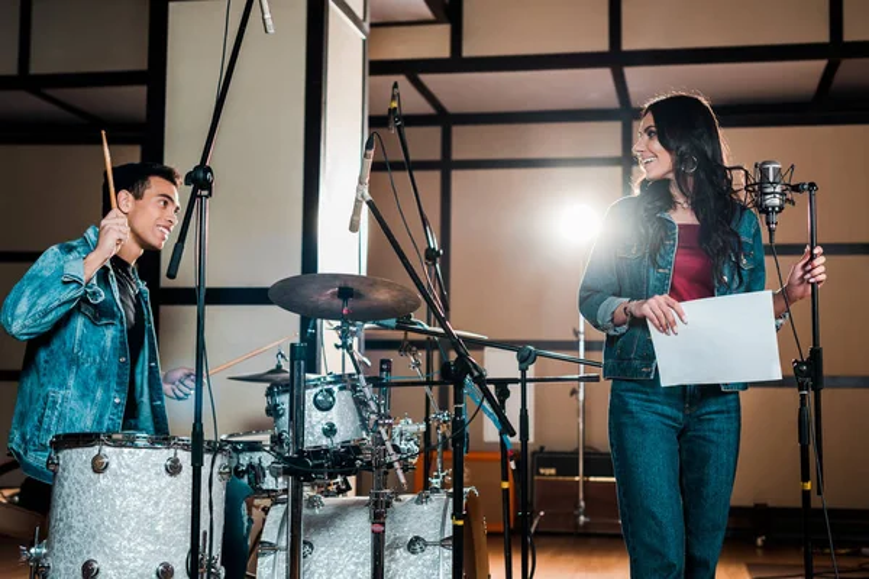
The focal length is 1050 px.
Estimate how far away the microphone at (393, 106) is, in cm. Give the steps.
Edges: (395, 81), (392, 132)
Actual size parallel to the image plane ≈ 17.7 cm
Size in the image = √((395 - 392)² + (132 - 81)²) = 51 px
Distance = focal length × actual size / size in the image = 1050 × 17.7 / 51 = 364.4 cm
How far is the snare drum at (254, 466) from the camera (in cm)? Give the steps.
Edges: (245, 432), (263, 493)
Actual size parallel to the image plane ≈ 23.2 cm
Size in the image = √((263 - 245)² + (493 - 432)²) = 64 px
Distance = focal length × actual size / size in the image = 1050 × 23.2 / 64 = 380.6 cm
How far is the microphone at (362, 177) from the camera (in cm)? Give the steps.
Edges: (375, 134), (355, 232)
Actual size parallel to the image plane ≈ 31.7 cm
Size in the image = √((375 - 355)² + (232 - 134)²) = 100 px
Distance = focal length × actual size / size in the image = 1050 × 31.7 / 100 = 332.9 cm
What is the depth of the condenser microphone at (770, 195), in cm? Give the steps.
Edges: (771, 160), (773, 230)
Actual size parallel to the image plane ≈ 20.5 cm
Size in the image = √((773 - 771)² + (230 - 160)²) = 70 px
Distance = focal length × actual size / size in the image = 1050 × 20.5 / 70 = 307.5 cm
